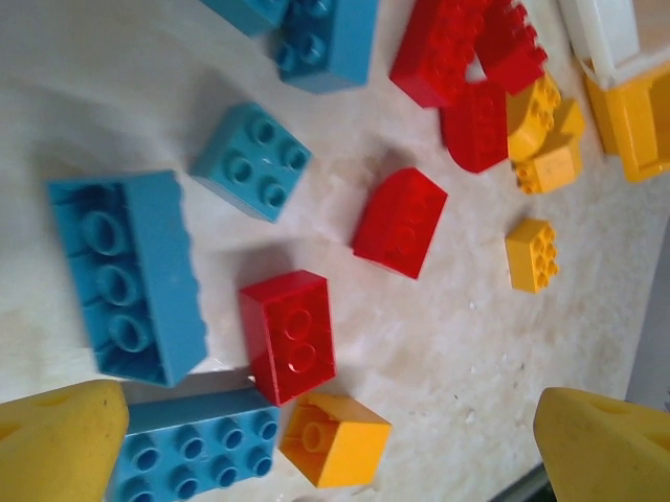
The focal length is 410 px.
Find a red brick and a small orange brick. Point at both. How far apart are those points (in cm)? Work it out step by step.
Red brick: pixel (288, 335), depth ≈ 16.7 cm
Small orange brick: pixel (335, 440), depth ≈ 18.3 cm
Offset across the image ≈ 5.4 cm
Depth offset = 18.3 − 16.7 = 1.6 cm
Total distance = √(offset across the image² + depth offset²) = √(5.4² + 1.6²) = 5.6 cm
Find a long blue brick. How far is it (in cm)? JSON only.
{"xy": [131, 276], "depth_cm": 11.9}
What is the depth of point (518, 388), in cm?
37.1
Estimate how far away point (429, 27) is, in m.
0.190
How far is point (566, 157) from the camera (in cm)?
27.8
